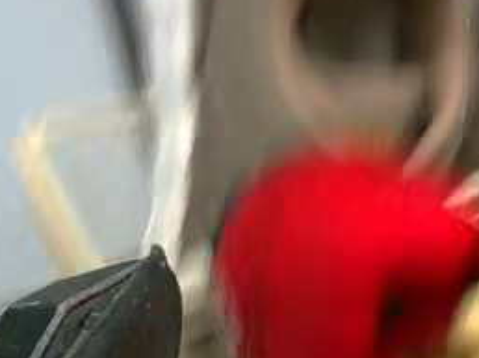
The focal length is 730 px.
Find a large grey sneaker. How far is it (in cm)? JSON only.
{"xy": [333, 39], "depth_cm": 20.8}
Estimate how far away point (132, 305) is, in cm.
8.0
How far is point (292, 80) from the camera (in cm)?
18.2
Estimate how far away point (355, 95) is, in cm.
20.0
